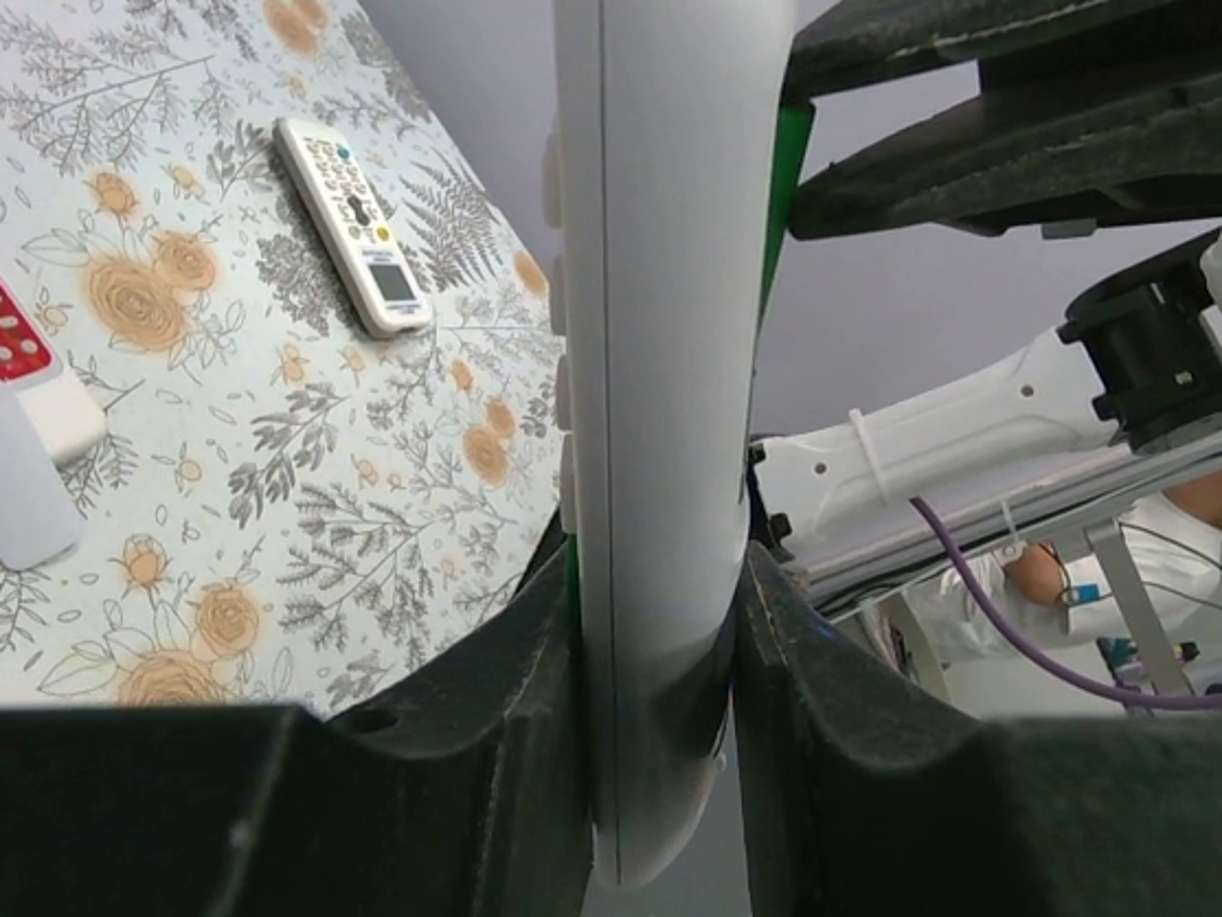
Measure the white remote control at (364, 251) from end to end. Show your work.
Real span ≈ 13.3 cm
Edge pixels: (297, 119), (404, 330)
Span in pixels = √((404 − 297)² + (330 − 119)²) = 237 px
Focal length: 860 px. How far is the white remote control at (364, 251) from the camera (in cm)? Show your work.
Distance from the camera = focal length × real span ÷ span in pixels = 860 × 13.3 ÷ 237 = 48.3 cm
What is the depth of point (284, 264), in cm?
45.5
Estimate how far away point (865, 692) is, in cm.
8.2
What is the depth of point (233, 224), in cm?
43.3
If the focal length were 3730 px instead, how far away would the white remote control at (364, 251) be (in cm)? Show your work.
Distance from the camera = focal length × real span ÷ span in pixels = 3730 × 13.3 ÷ 237 = 209.3 cm
